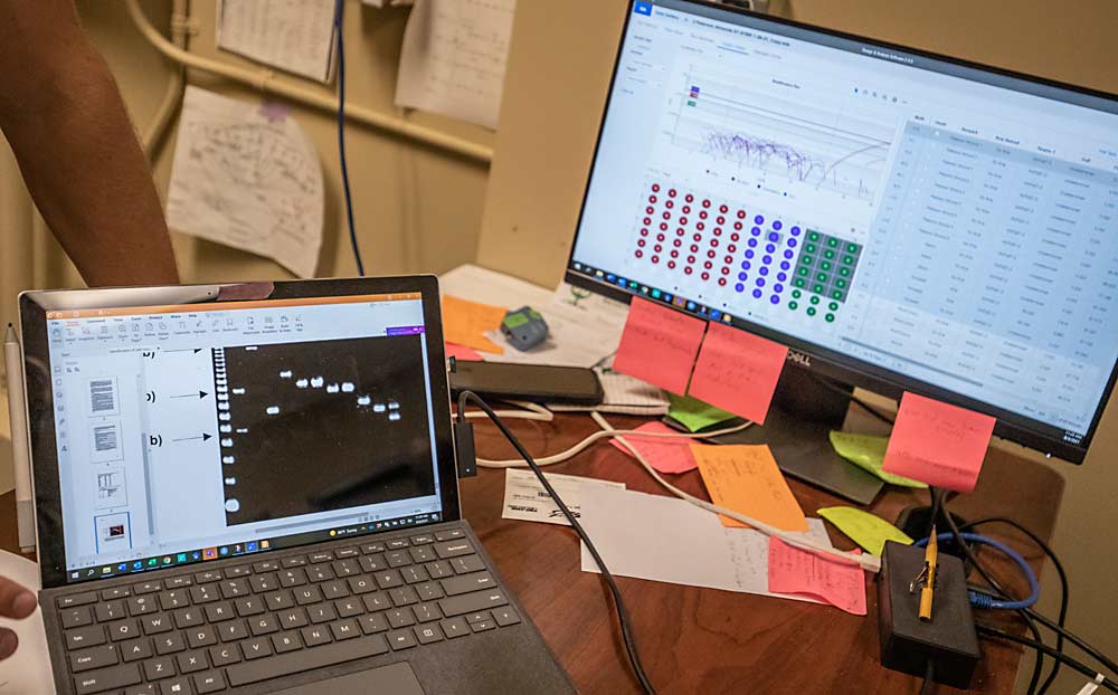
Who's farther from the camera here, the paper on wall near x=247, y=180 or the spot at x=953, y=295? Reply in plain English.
The paper on wall near x=247, y=180 is farther.

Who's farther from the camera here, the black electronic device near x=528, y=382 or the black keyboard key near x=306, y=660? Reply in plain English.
The black electronic device is farther.

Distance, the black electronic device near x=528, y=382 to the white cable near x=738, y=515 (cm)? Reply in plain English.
Around 20.1 centimetres, point to point.

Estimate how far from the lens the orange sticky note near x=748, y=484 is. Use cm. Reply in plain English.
About 107.8 centimetres.

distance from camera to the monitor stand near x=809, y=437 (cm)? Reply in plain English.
The depth is 114.4 centimetres.

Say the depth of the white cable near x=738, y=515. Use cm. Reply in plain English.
About 103.6 centimetres from the camera.

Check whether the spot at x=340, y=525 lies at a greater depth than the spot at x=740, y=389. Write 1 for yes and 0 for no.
0

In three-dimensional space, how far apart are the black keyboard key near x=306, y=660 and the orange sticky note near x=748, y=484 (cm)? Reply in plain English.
Just about 38.1 centimetres.

